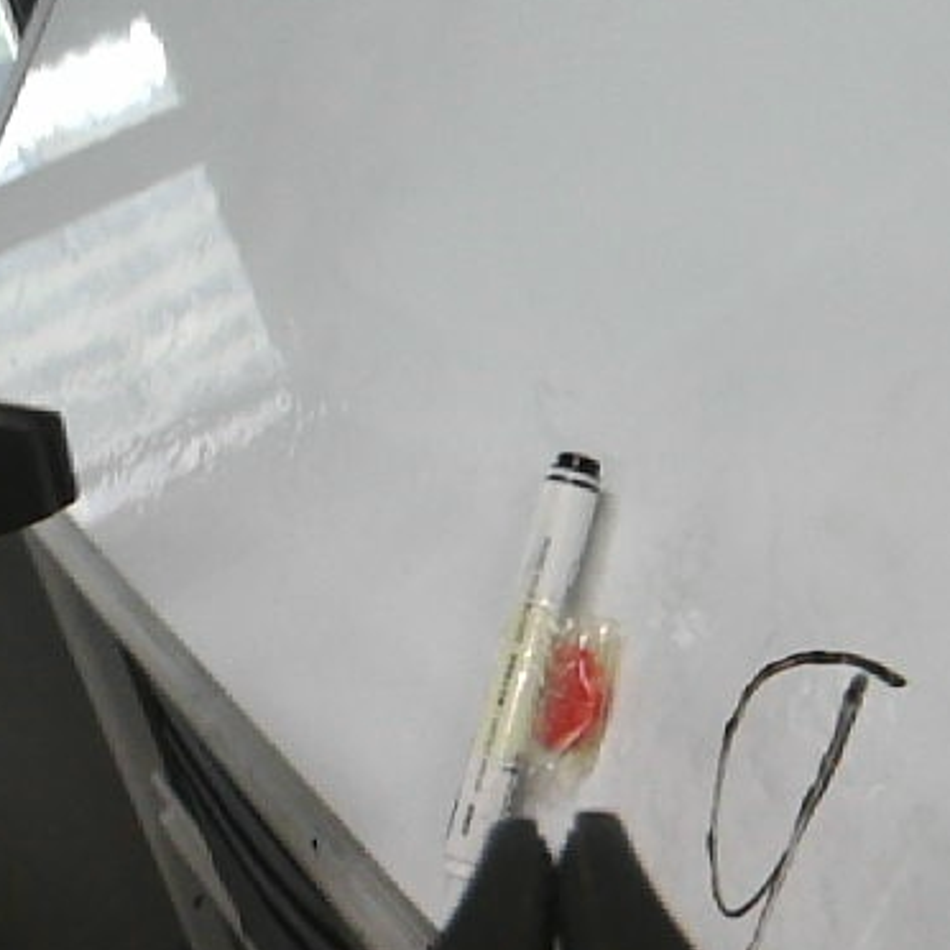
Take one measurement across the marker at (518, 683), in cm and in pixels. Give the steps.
Real span ≈ 11.9 cm
Endpoints: (466, 875), (581, 456)
Span in pixels = √((581 - 466)² + (875 - 456)²) = 434 px
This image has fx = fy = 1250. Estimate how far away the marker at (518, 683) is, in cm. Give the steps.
Depth = focal length · real span / span in pixels = 1250 · 11.9 / 434 = 34.3 cm
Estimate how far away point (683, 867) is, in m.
0.310
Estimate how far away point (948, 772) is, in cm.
27.0
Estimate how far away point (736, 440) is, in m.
0.328
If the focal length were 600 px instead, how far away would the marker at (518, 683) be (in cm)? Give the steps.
Depth = focal length · real span / span in pixels = 600 · 11.9 / 434 = 16.5 cm
